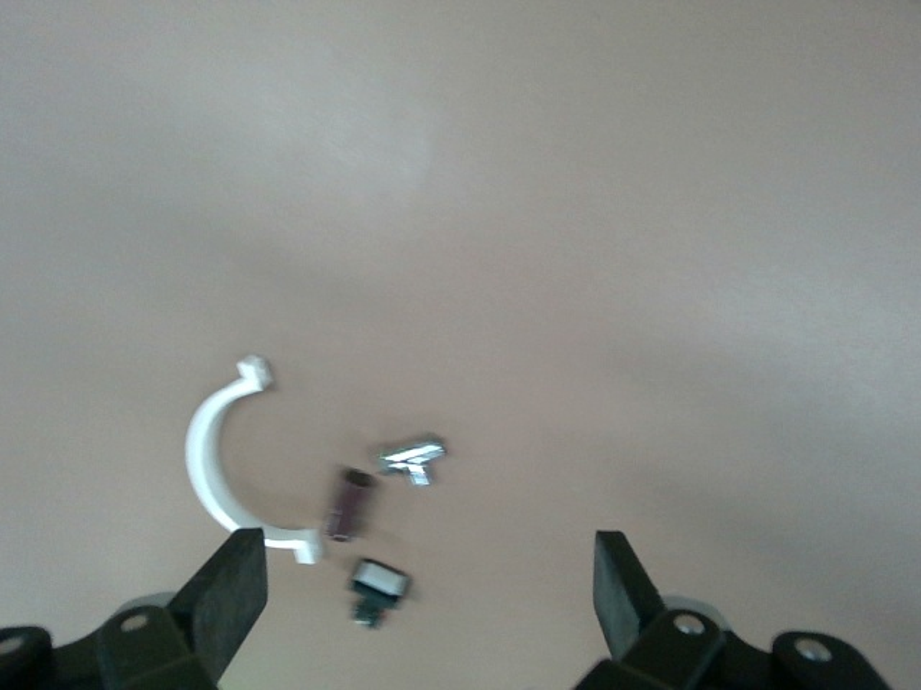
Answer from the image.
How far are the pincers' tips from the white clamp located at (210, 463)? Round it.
I'd put it at 44 cm.
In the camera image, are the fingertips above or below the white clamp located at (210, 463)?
In the camera image, the fingertips are below the white clamp located at (210, 463).
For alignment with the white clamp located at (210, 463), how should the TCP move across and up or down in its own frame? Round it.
Go 23 cm left and 8 cm down.
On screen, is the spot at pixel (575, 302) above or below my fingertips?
In the photo, the spot at pixel (575, 302) is above the fingertips.
